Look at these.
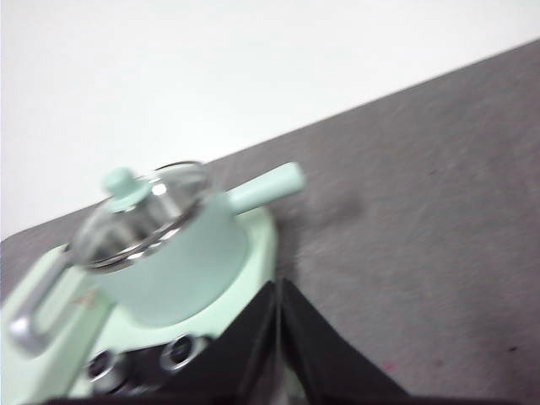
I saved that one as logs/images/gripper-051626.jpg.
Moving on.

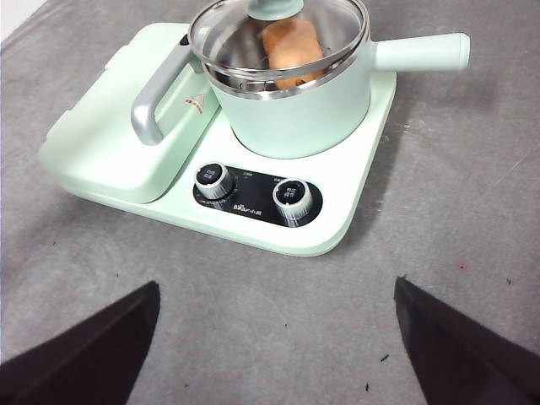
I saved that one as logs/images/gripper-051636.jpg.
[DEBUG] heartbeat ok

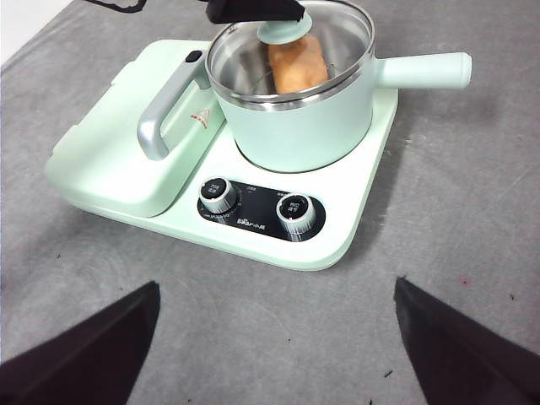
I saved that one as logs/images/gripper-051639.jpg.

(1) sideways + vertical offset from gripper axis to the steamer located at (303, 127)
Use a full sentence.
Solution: Getting the TCP in line with the steamer located at (303, 127) takes 23 millimetres right and 13 millimetres up.
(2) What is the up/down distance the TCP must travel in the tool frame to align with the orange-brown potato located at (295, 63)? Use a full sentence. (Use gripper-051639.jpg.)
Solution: In the wrist camera image, the vertical offset of the orange-brown potato located at (295, 63) from the gripper's pointing line is 63 millimetres up.
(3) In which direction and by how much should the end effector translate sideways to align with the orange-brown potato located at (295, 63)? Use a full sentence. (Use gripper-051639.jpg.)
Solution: The sideways correction needed to align the end effector with the orange-brown potato located at (295, 63) is 17 millimetres right.
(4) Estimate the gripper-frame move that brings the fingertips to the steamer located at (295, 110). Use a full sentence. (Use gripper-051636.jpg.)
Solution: To land the fingertips on the steamer located at (295, 110), translate the gripper 16 millimetres right, 27 millimetres up and 225 millimetres forward.
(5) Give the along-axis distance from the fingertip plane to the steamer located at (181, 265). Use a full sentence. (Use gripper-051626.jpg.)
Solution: The approach-axis offset between the TCP and the steamer located at (181, 265) is 188 millimetres.
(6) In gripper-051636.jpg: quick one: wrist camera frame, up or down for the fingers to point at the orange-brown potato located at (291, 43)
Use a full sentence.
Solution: For the jaws to point directly at the orange-brown potato located at (291, 43), the camera frame direction is up.
